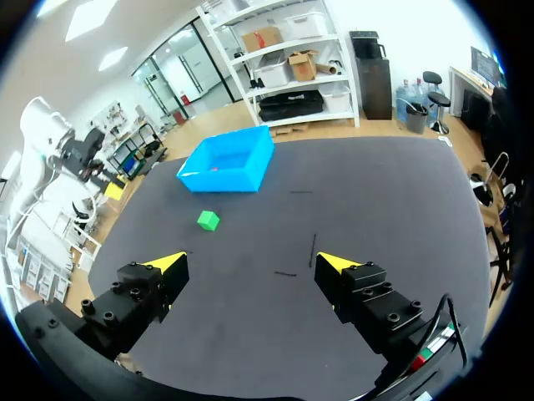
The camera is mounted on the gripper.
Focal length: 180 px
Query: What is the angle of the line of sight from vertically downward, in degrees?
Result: Around 43°
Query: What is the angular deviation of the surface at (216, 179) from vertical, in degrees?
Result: Around 3°
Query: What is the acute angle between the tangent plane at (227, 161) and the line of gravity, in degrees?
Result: Around 86°
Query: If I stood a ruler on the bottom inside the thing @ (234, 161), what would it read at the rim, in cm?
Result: Around 7 cm
